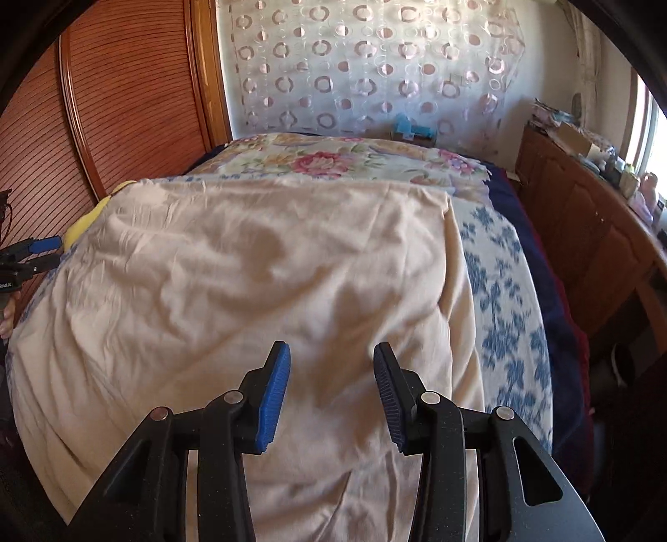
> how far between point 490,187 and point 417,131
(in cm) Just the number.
90
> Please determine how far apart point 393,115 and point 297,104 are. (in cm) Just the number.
78
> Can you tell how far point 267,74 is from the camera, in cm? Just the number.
155
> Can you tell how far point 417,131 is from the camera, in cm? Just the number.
157
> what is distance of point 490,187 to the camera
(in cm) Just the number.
97
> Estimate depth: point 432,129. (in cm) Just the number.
158
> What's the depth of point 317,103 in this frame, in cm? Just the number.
171
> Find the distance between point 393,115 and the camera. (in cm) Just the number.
164
